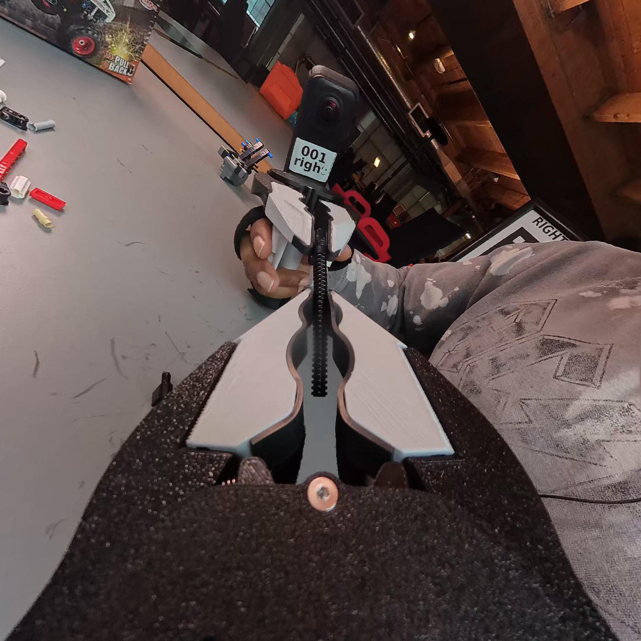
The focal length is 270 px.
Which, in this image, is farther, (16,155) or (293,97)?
(293,97)

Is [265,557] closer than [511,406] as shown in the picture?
Yes

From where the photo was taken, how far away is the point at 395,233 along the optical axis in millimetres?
1375

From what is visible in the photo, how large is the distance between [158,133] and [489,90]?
457.3 centimetres

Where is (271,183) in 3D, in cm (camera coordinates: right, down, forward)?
(-3.7, -10.4, 20.5)

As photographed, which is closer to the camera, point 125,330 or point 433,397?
point 433,397

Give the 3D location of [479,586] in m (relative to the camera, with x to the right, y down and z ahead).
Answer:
(0.024, 0.041, 0.041)

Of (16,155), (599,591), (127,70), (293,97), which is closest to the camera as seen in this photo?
(599,591)

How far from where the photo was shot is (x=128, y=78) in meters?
0.391

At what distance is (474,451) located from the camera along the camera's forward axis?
63 mm

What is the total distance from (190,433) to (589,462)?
0.265 meters

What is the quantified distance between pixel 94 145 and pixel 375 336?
337 mm

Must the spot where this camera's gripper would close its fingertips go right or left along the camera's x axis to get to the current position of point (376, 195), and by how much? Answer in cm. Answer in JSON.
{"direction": "right", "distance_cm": 98.8}

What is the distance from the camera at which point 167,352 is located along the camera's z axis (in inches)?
7.24

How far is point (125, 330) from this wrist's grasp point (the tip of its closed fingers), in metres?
0.128

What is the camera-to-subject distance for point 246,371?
8.5 cm

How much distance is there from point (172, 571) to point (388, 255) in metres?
1.181

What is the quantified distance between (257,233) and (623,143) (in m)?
5.155

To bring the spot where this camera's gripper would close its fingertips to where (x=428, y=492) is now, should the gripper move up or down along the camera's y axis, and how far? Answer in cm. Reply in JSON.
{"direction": "down", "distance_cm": 5.0}

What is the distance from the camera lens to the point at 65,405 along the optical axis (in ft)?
0.423

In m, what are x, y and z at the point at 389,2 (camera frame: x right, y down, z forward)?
(1.059, -4.888, 4.129)

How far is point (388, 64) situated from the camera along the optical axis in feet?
15.759

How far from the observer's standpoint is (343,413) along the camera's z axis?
0.072 metres

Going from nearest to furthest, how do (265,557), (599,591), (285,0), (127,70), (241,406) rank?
(265,557)
(241,406)
(599,591)
(127,70)
(285,0)

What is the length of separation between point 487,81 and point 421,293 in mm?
4499

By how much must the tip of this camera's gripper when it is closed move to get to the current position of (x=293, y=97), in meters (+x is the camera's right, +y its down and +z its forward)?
(-0.234, -1.906, 2.161)

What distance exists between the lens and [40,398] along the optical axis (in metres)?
0.124
